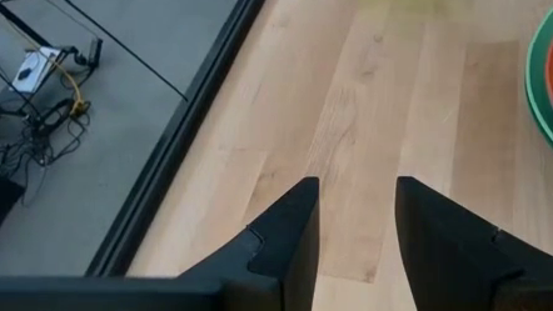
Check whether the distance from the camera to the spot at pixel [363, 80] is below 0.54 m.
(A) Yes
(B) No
(A)
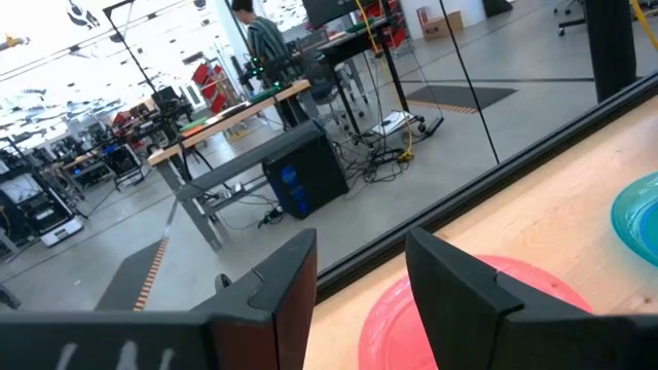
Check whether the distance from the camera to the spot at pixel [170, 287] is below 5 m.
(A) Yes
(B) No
(A)
